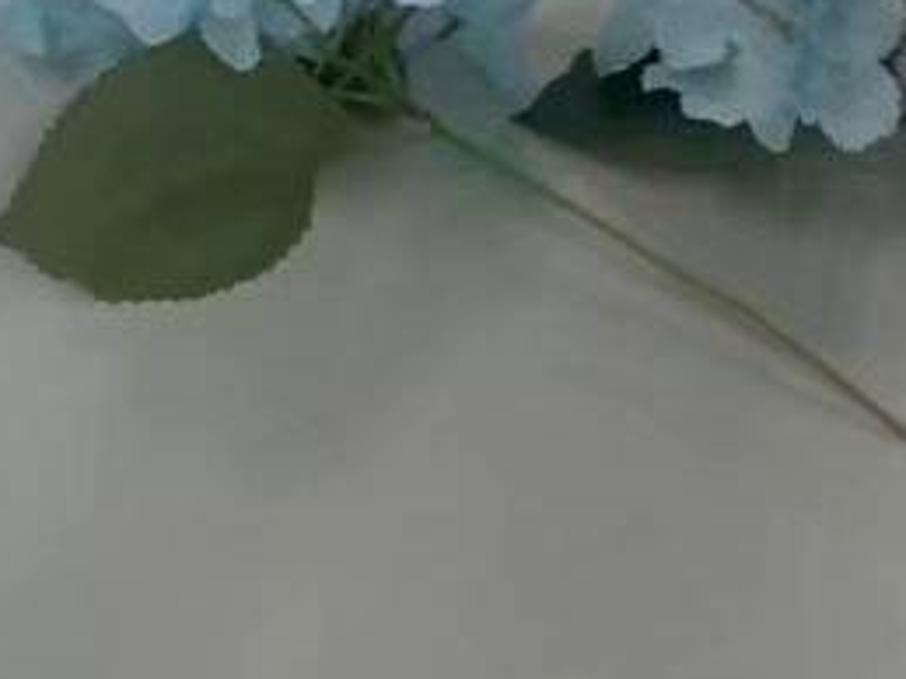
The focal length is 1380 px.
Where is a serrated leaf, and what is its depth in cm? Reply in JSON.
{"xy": [169, 173], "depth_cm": 40.0}
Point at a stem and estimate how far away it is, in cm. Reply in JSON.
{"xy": [501, 166], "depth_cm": 45.9}
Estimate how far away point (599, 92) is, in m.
0.492
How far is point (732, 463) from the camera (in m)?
0.428
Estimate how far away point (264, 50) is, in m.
0.390
